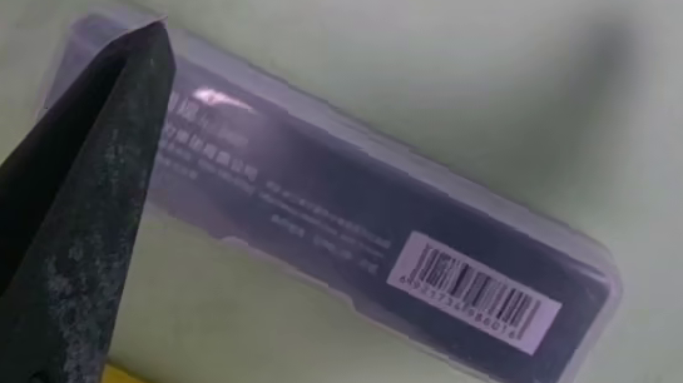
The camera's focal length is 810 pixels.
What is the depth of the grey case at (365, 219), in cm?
16.7
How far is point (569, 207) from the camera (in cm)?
17.5
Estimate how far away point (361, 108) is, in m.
0.175
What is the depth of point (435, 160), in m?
0.175
